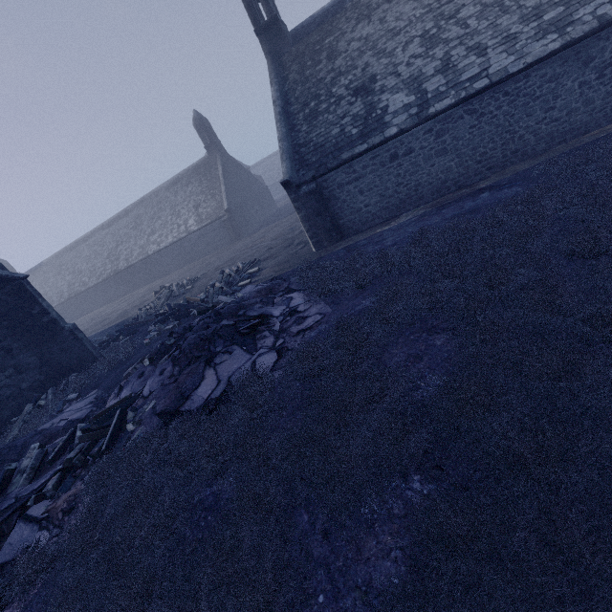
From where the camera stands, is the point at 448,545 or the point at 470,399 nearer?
the point at 448,545

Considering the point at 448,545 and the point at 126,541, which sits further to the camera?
the point at 126,541

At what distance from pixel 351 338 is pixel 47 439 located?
9.35 meters

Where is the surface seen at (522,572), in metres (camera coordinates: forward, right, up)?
(2.24, 1.59, -1.95)

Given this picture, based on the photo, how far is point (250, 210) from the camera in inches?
1385

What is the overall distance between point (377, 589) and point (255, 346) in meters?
5.87

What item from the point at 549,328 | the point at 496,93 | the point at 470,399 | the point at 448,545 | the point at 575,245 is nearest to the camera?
the point at 448,545

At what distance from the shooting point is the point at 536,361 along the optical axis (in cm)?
347

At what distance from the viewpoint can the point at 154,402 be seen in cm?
802

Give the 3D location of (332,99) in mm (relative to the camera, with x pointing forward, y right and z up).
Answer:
(12930, 1111, 8707)

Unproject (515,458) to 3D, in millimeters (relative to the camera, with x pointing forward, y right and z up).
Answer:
(2998, 2056, -1494)

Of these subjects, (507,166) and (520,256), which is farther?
(507,166)

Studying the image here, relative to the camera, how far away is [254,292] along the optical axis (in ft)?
36.4

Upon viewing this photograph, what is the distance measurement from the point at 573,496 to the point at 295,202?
1220cm

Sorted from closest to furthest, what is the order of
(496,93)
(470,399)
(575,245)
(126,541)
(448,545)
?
(448,545) < (470,399) < (126,541) < (575,245) < (496,93)

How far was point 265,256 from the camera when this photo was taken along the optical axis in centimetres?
1817

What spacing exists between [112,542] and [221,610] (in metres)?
2.18

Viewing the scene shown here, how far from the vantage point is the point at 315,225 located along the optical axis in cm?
1312

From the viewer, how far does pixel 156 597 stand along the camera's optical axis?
3.40 m

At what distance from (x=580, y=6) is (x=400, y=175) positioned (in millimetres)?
6726

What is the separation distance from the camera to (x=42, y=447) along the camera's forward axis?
8.04m

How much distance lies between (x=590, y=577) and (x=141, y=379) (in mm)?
10155

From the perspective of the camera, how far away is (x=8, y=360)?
1200 cm
